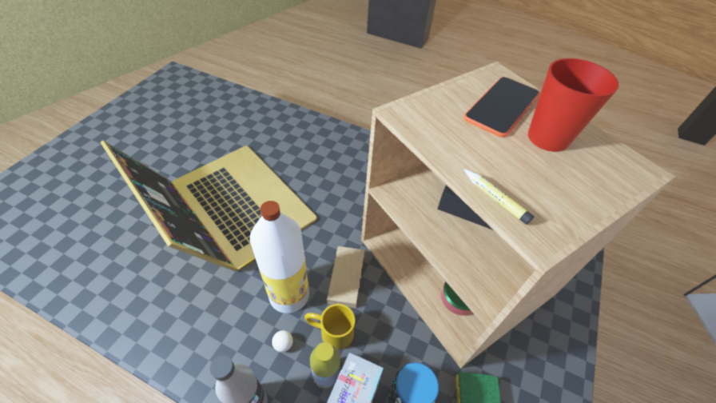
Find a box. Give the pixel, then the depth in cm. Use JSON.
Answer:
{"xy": [346, 277], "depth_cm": 84.6}

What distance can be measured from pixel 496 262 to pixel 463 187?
0.222 meters

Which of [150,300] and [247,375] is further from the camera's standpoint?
[150,300]

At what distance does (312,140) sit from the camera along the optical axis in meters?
1.161

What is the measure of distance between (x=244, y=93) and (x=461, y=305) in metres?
0.986

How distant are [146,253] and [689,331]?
1.906 meters

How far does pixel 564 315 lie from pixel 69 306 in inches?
42.17

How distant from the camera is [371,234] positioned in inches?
36.42

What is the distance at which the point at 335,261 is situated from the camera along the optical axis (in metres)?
0.869

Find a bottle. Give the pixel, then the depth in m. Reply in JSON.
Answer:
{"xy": [325, 365], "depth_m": 0.637}

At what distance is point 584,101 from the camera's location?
1.630 ft

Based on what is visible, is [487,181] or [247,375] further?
[247,375]

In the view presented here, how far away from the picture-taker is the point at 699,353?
1.409 m

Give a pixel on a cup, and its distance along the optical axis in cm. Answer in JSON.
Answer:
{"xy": [567, 104], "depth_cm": 50.9}

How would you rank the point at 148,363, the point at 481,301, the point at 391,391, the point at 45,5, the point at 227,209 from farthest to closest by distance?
1. the point at 45,5
2. the point at 227,209
3. the point at 148,363
4. the point at 391,391
5. the point at 481,301

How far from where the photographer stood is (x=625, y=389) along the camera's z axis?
1.318 metres

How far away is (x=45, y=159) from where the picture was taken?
1.065 m

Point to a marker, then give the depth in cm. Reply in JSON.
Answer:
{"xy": [500, 197], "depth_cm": 50.1}

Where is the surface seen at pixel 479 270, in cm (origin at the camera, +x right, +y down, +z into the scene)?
(21.3, 12.2, 66.6)

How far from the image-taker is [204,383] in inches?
28.31

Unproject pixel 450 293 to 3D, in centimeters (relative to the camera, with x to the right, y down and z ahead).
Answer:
(19.8, 19.6, 80.9)
